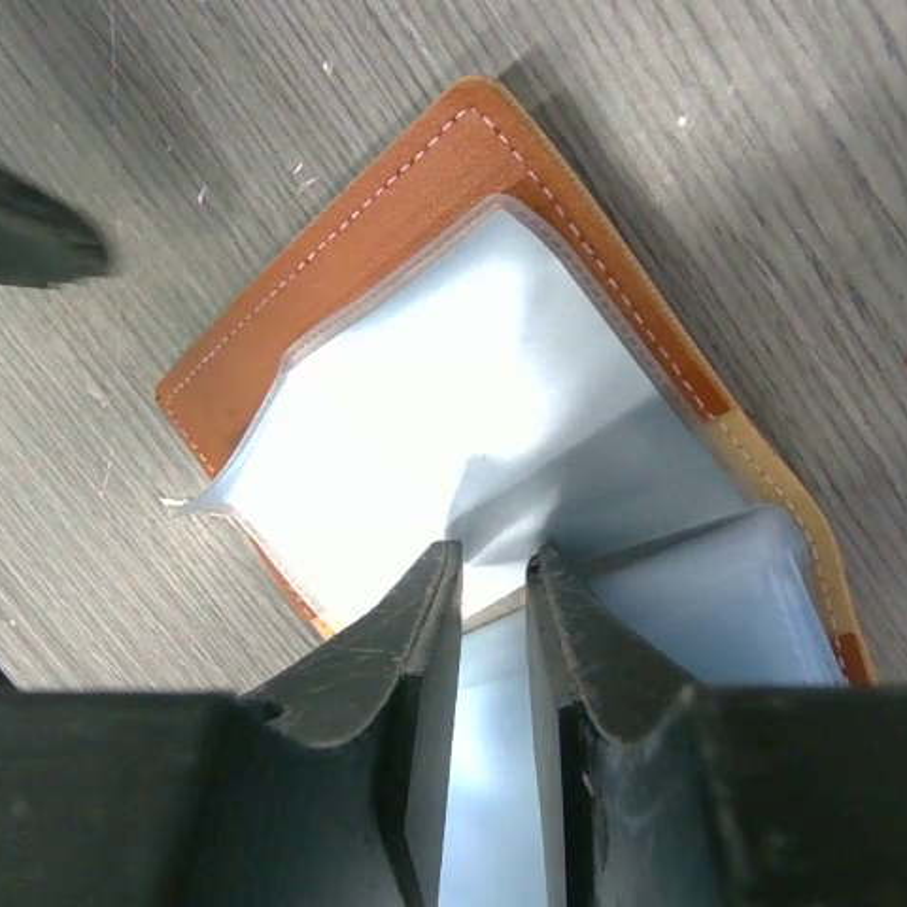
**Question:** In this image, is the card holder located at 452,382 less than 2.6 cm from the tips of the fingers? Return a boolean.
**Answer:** false

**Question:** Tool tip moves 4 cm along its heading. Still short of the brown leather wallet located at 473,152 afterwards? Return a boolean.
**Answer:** false

